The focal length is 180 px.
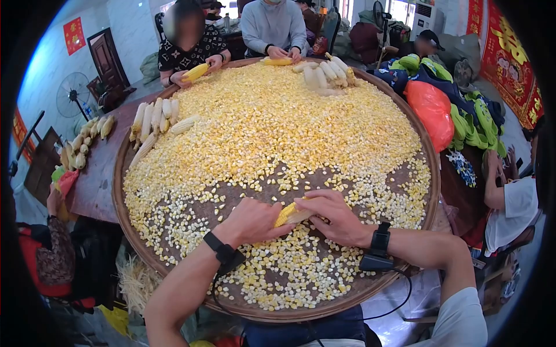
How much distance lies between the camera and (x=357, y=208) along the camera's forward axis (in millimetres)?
422

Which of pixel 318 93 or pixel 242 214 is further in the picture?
pixel 318 93

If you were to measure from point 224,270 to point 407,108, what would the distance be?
32.38 inches

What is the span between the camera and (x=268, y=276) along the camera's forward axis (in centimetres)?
33.9

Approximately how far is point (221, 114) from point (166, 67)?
73.6 cm

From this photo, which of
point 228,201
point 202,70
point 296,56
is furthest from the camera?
point 296,56

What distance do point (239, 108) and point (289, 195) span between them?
324 mm

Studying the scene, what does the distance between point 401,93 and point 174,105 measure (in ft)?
3.37

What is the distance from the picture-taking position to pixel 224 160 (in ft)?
1.58

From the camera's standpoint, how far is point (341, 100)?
2.040 feet

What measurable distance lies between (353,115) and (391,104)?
250 mm

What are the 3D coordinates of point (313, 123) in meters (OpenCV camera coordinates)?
(0.107, -0.143, 0.533)

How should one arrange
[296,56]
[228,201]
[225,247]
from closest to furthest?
[225,247]
[228,201]
[296,56]

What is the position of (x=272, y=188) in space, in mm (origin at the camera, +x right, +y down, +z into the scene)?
(-16, 49, 454)

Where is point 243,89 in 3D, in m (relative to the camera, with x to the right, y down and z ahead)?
(-0.146, -0.331, 0.666)

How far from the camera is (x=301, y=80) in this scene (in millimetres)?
743

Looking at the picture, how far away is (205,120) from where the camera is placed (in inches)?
21.39

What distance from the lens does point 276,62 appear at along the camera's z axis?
33.16 inches

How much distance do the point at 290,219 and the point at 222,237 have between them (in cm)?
14.9

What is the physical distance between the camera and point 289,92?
67.0cm

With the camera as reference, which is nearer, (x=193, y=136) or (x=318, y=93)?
(x=193, y=136)

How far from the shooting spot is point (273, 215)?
0.35 metres
